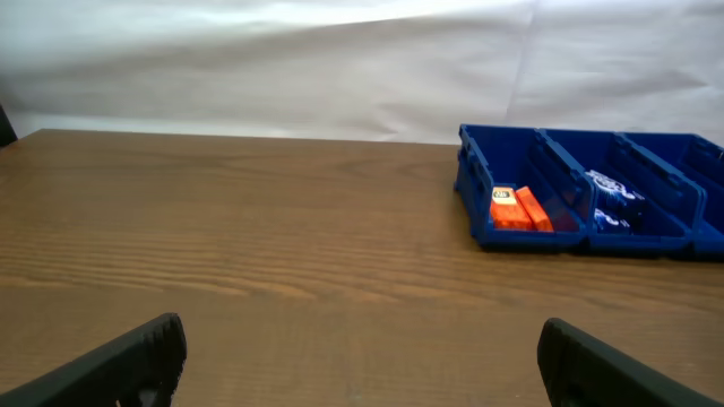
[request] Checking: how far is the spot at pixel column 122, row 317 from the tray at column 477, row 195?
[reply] 34 cm
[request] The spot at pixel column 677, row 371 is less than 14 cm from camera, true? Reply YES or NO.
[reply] NO
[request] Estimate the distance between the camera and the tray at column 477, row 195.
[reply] 38 cm
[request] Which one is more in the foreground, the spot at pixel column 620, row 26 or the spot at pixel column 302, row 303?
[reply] The spot at pixel column 302, row 303
